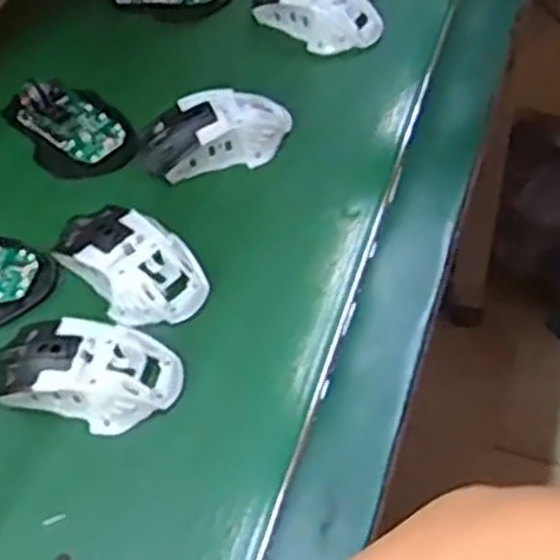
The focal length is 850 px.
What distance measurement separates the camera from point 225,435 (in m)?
0.50

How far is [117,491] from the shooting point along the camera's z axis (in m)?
0.49

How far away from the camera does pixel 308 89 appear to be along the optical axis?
696 mm

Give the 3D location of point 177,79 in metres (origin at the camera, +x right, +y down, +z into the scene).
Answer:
(-0.084, -0.165, 0.721)

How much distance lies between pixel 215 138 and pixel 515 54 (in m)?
0.57

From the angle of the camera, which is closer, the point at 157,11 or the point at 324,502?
the point at 324,502

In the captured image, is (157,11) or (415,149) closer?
(415,149)

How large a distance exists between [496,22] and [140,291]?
14.81 inches

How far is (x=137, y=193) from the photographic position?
628 mm

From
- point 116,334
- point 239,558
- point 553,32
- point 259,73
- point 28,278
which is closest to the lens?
point 239,558

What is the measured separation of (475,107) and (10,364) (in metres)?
0.39

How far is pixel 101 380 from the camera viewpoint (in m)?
0.51

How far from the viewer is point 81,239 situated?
0.57 metres

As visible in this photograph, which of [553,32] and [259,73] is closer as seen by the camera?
[259,73]

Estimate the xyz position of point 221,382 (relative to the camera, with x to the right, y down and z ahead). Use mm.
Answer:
(-36, 64, 531)

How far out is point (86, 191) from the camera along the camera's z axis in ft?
2.08

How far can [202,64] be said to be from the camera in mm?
724

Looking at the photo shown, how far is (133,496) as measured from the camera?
48.7 cm

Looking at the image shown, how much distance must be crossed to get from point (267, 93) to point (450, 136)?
15.2cm

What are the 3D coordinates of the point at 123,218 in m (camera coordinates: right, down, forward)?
(-0.103, -0.040, 0.575)

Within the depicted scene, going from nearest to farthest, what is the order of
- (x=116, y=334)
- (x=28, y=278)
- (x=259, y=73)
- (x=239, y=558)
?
(x=239, y=558)
(x=116, y=334)
(x=28, y=278)
(x=259, y=73)

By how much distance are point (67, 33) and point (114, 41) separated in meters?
0.04

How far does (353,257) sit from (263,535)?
20.1 cm
